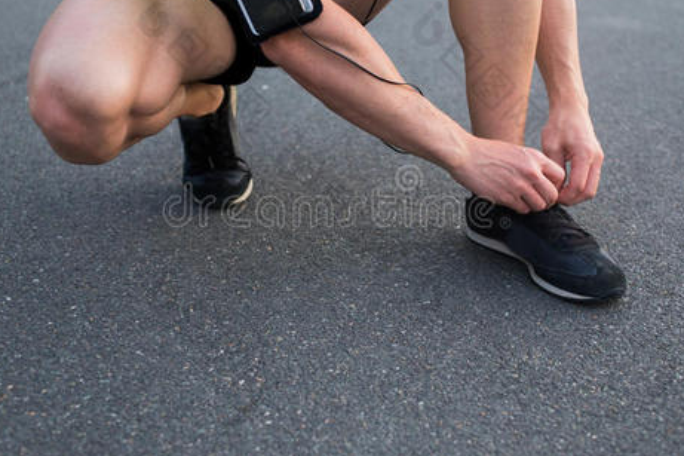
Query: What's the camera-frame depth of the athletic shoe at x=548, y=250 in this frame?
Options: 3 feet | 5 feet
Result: 5 feet
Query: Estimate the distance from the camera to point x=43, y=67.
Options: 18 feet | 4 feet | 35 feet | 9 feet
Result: 4 feet
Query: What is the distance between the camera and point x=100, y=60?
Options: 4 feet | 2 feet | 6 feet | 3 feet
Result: 4 feet
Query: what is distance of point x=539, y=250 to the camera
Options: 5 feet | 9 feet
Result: 5 feet
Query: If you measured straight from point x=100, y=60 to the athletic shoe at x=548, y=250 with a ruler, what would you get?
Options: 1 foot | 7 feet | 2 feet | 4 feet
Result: 2 feet
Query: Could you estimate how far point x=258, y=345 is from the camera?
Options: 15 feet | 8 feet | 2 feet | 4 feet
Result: 4 feet
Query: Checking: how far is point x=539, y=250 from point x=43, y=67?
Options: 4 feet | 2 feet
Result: 2 feet
